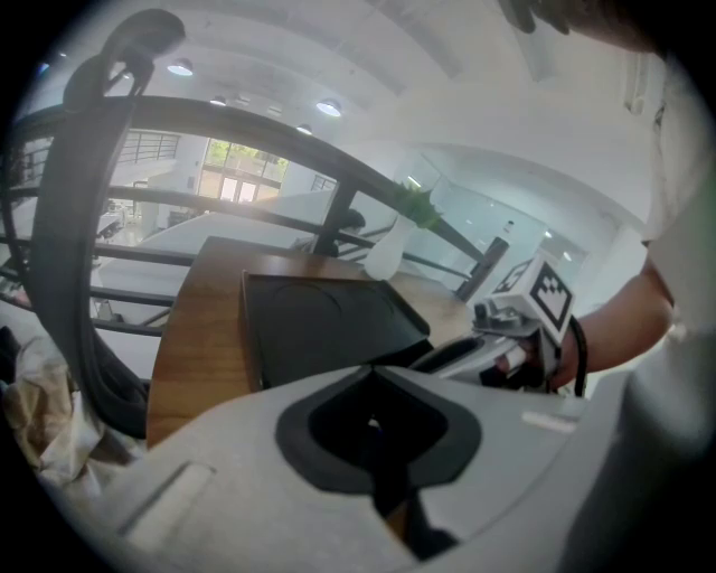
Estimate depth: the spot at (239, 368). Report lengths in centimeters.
14.8 centimeters.
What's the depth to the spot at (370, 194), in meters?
0.501 meters.
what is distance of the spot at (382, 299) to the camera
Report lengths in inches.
11.5 inches.
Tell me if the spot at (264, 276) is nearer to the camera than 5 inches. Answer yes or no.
No.
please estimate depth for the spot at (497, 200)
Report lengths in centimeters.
285.8 centimeters.
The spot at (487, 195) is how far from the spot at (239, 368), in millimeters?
4401 millimeters.
